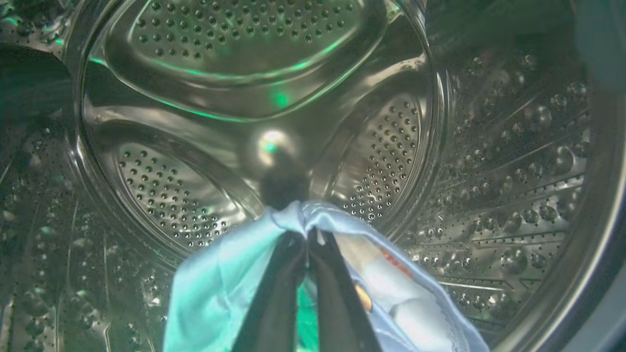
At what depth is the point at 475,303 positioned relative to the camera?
0.26 meters

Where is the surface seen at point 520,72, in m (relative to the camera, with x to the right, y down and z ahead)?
(0.211, -0.116, 0.233)

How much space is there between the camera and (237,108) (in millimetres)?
307

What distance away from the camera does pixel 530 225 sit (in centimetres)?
23.1

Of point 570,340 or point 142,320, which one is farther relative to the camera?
point 142,320

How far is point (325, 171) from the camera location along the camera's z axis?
0.35 metres

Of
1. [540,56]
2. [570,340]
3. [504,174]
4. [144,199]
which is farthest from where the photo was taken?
[144,199]

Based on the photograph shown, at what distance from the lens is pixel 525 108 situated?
23.6 cm

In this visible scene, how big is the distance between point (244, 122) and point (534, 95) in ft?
1.05

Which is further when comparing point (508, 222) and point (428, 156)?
point (428, 156)

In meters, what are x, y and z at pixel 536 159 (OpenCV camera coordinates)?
(0.222, -0.028, 0.229)

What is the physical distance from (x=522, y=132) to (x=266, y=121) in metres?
0.29

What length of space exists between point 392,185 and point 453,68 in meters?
0.18

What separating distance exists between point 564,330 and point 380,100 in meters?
0.29

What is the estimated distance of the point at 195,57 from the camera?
278 millimetres

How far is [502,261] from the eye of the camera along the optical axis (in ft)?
0.82

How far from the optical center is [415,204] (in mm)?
396
